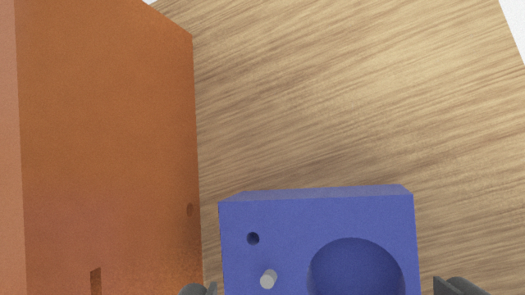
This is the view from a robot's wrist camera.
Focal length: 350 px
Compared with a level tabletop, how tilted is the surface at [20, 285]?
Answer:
0 degrees
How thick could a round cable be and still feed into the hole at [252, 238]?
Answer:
0.3 inches
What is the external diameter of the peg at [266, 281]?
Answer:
0.3 inches
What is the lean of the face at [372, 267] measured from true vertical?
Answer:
90 degrees
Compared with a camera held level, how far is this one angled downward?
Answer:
76 degrees
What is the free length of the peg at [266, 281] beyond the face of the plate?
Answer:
0.3 inches
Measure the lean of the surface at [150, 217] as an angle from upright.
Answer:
0 degrees
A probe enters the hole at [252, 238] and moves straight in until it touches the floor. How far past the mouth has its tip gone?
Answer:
0.5 inches
